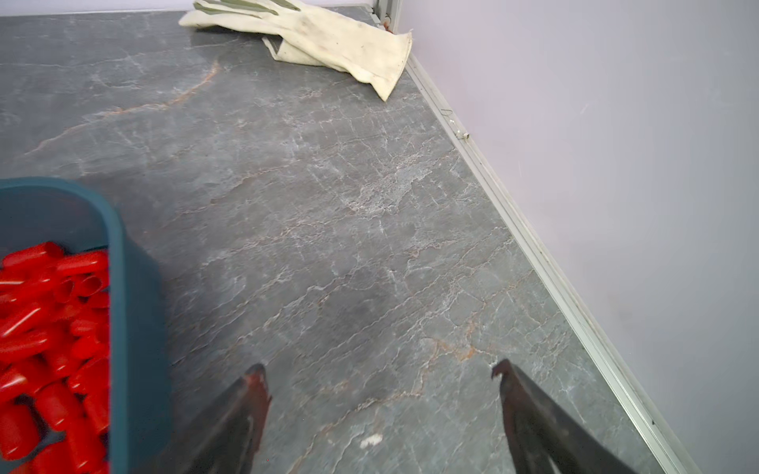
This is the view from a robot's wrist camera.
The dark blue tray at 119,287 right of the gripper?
nope
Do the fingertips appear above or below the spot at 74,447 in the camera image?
above
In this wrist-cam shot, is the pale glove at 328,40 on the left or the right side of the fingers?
left
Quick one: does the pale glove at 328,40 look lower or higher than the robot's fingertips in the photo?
higher
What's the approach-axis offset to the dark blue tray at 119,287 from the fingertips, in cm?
approximately 3.4 cm
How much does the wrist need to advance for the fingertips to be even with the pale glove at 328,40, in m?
approximately 0.304 m
